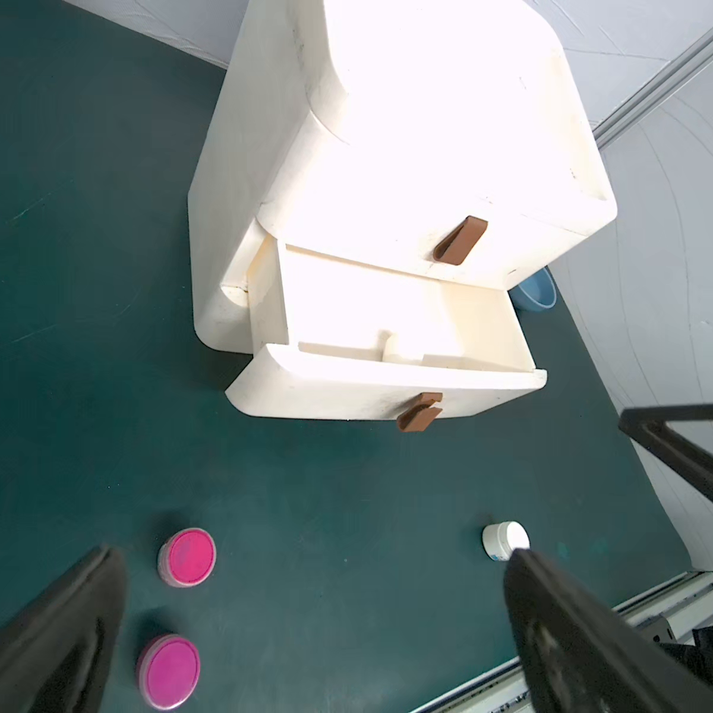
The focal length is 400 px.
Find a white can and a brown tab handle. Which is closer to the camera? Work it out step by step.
White can: pixel (498, 545), depth ≈ 41.3 cm
Brown tab handle: pixel (451, 251), depth ≈ 28.3 cm
Compare the depths: 28.3 < 41.3
Answer: brown tab handle
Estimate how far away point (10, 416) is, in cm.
27.4
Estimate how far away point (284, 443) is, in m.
0.363
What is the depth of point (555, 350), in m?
0.663
